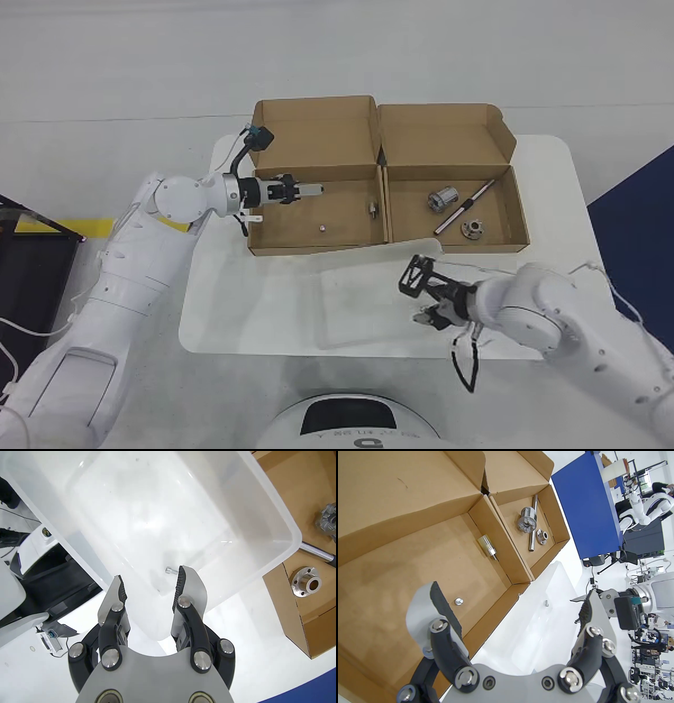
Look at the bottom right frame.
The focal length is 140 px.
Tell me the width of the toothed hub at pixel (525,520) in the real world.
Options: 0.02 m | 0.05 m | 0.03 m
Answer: 0.05 m
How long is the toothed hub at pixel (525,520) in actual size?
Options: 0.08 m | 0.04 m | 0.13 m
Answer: 0.08 m
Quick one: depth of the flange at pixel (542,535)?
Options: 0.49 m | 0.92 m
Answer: 0.49 m
